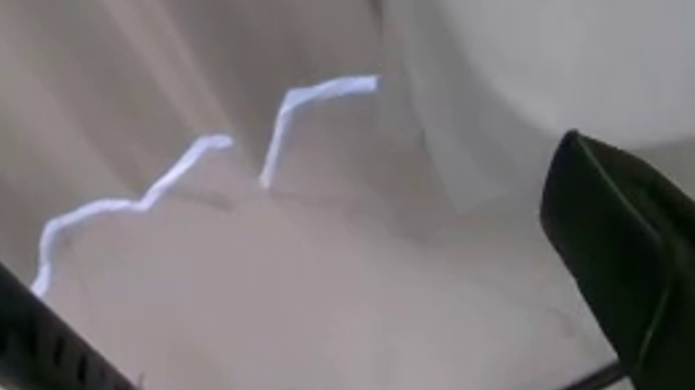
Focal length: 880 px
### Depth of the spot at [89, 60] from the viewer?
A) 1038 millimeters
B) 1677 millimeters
A

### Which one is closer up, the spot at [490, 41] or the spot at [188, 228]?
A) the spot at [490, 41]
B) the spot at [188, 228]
A

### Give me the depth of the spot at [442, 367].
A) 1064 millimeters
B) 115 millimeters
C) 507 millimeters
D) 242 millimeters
A

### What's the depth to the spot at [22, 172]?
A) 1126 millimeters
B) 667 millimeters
A

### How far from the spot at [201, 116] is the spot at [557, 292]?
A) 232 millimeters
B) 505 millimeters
B

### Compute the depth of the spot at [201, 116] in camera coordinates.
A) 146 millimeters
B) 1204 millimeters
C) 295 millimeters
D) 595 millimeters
B

